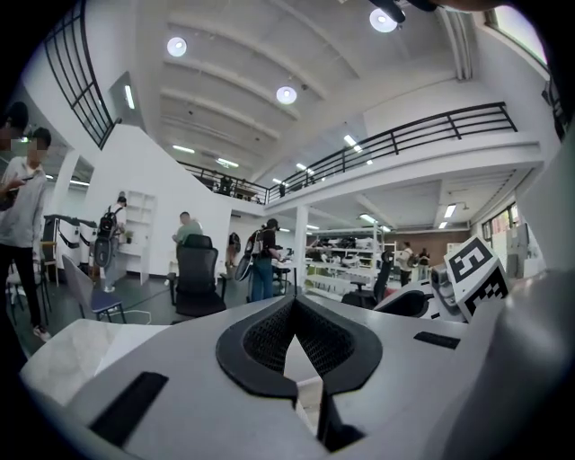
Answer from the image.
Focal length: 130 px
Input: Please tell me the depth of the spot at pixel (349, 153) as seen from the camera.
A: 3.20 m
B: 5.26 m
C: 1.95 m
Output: A
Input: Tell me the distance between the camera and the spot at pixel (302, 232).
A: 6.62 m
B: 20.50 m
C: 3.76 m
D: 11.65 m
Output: C
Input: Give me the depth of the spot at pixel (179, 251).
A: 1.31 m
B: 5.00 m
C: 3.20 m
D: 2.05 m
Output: A
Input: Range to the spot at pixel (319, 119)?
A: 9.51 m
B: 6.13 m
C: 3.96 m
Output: C
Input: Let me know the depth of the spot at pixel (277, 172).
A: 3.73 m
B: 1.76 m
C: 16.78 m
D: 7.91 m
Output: D
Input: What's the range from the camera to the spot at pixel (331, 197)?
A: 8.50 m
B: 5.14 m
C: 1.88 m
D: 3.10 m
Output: D
